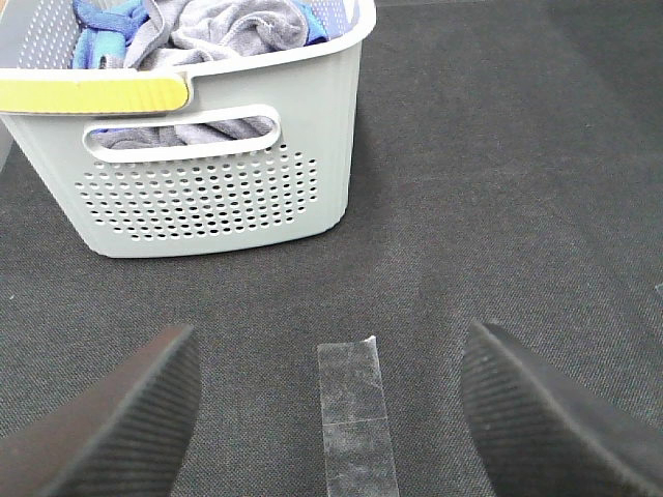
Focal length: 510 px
**The matt perforated plastic basket seen at (275, 186) doesn't move. Which way, right or left, does the yellow strip seen at (143, 93) need to travel in the image to reach it?**
right

**Assuming the yellow strip seen at (143, 93) stays put, should the matt perforated plastic basket seen at (275, 186) be carried down or up in the picture to reach it?**
up

